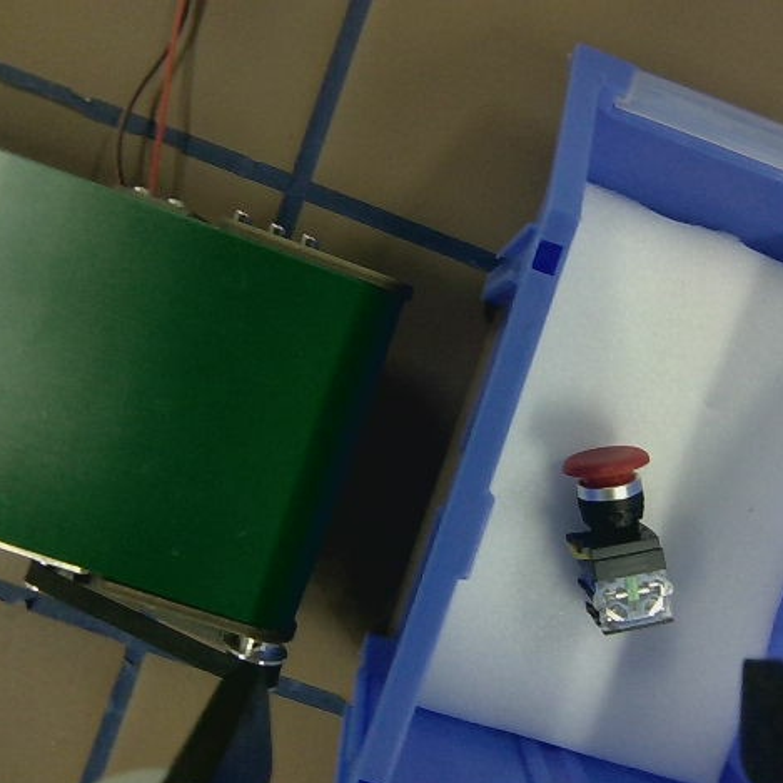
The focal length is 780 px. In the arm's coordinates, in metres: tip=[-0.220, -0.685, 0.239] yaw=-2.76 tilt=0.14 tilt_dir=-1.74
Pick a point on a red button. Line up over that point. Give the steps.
Red button: pixel (611, 466)
Going straight down, the gripper lands at: (458, 575)
Gap right in the image ≈ 0.073 m
Gap up in the image ≈ 0.029 m
Image right, in the arm's axes = (cos(yaw), sin(yaw)) = (cos(-2.76), sin(-2.76)) = (-0.928, -0.372)
Image up, in the arm's axes = (-sin(yaw), cos(yaw)) = (0.372, -0.928)
Move = gap right · image right + gap up · image up = 0.073 · (-0.928, -0.372) + 0.029 · (0.372, -0.928) = (-0.057, -0.054) m
New position = tip + move = (-0.220, -0.685) + (-0.057, -0.054) = (-0.277, -0.739) m
Length of the move = √((-0.057)² + (-0.054)²) = 0.079 m
Lined up before the move (within 0.02 m)? 0.079 ≥ 0.02, so no
